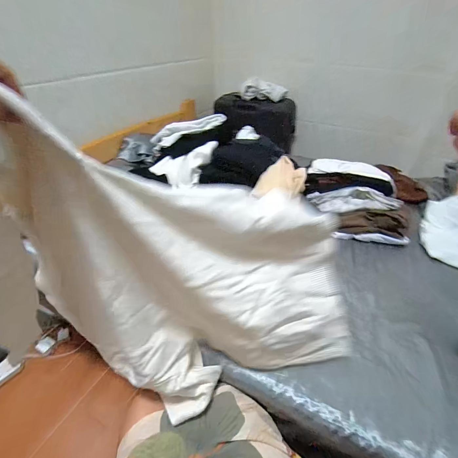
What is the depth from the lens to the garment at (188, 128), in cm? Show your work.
Edge pixels: (151, 143), (222, 114)
Actual size parallel to the image plane ~ 32.3 cm
Apparent size = sqrt((222 - 151)**2 + (143 - 114)**2) = 77 px
Focal length ~ 260 px
Depth = focal length * actual size / apparent size = 260 * 32.3 / 77 = 109.1 cm
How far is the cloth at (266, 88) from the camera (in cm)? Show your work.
Edge pixels: (240, 88), (288, 91)
Actual size parallel to the image plane ~ 27.1 cm
Apparent size = sqrt((288 - 240)**2 + (91 - 88)**2) = 48 px
Depth = focal length * actual size / apparent size = 260 * 27.1 / 48 = 146.8 cm
